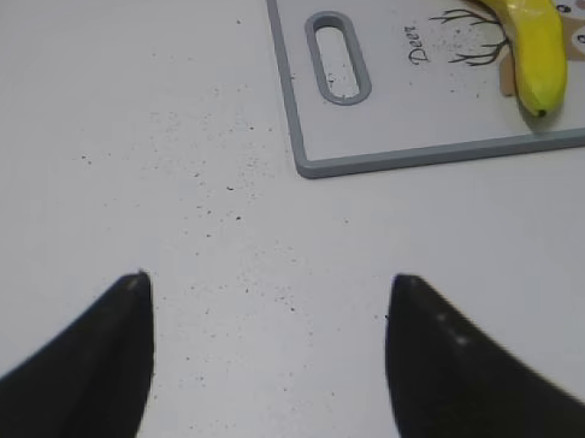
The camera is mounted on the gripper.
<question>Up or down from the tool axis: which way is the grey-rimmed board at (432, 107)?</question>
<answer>Down</answer>
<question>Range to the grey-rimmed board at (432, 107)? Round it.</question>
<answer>44 centimeters</answer>
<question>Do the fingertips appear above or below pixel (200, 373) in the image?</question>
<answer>Above</answer>
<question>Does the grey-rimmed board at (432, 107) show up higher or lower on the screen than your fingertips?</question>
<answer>Higher</answer>
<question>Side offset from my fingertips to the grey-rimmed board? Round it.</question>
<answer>Right 12 centimeters</answer>
